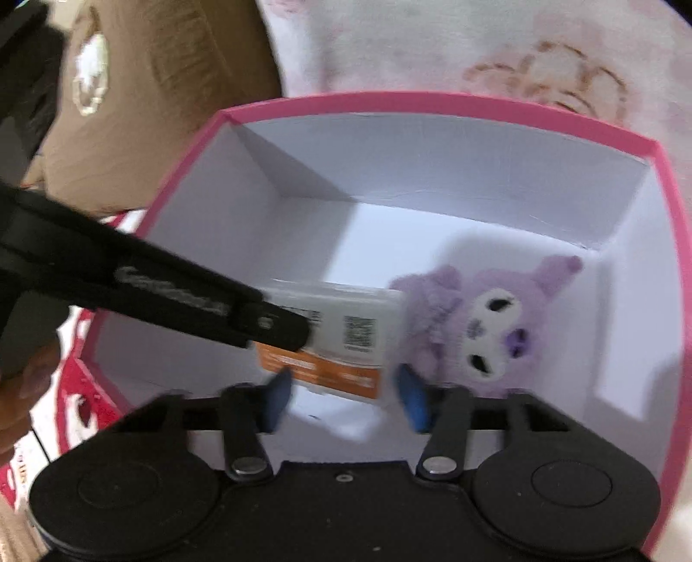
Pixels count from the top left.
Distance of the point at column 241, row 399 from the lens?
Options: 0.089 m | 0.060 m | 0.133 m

0.089 m

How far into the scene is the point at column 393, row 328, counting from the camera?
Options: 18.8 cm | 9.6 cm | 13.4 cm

13.4 cm

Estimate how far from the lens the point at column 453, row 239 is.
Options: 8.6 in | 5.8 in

8.6 in

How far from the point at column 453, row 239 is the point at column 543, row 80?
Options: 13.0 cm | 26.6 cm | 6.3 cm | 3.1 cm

13.0 cm

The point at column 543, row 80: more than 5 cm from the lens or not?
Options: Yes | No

Yes

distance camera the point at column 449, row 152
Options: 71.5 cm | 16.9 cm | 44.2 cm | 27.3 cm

16.9 cm

